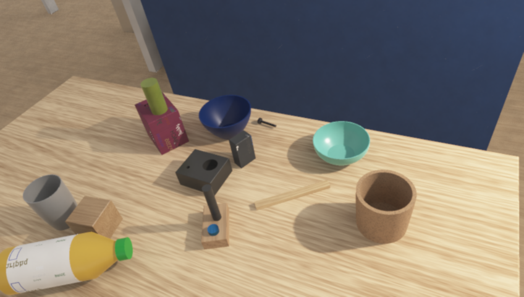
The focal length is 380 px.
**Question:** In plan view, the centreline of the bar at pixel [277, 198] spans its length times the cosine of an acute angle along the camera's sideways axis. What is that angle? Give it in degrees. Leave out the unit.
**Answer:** 15

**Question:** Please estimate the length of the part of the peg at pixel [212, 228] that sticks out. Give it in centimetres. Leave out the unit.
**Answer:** 0.7

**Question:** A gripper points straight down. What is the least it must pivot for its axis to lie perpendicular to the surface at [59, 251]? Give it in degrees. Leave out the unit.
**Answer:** 12

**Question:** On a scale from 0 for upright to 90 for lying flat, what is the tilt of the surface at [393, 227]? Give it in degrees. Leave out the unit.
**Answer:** 2

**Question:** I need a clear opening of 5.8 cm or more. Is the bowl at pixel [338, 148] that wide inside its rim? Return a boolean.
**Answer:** true

